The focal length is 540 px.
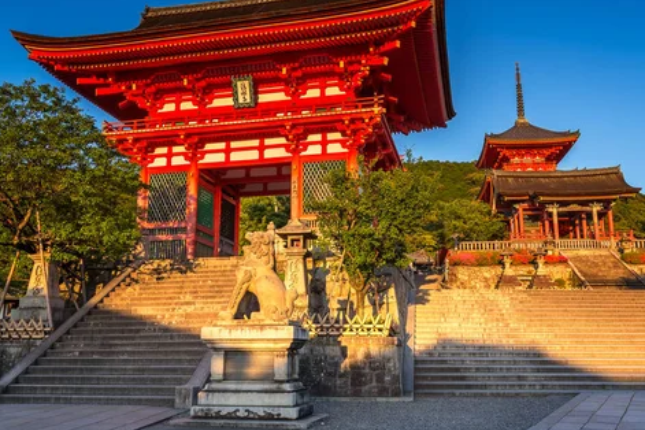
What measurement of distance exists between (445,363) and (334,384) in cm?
334

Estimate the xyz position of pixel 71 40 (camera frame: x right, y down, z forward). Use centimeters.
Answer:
(-968, -674, 2119)

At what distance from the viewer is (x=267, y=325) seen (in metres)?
8.21

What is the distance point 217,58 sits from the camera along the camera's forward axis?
2105 cm

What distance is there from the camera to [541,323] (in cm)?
1581

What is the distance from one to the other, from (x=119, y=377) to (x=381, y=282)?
23.9ft

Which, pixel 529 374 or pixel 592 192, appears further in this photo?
pixel 592 192

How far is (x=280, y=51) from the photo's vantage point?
67.6ft

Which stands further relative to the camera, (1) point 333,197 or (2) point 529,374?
(1) point 333,197

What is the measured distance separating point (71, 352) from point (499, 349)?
10545mm

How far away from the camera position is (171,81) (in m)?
22.5

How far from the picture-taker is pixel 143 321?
14507 mm

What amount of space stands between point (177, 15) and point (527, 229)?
28988 millimetres

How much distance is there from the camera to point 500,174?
39.2 meters

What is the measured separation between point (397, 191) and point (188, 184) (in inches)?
400

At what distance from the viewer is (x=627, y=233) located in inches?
1364

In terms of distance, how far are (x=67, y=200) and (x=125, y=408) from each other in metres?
7.53

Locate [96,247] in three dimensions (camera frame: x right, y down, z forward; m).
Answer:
(-6.25, 0.89, 15.04)

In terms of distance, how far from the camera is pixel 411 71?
916 inches

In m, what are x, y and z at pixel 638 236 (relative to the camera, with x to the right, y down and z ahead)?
(24.27, 1.63, 40.77)

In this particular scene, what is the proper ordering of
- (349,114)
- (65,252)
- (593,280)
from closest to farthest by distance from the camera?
1. (65,252)
2. (349,114)
3. (593,280)

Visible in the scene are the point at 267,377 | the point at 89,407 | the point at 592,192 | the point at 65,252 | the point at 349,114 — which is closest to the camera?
the point at 267,377

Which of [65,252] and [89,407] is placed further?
[65,252]
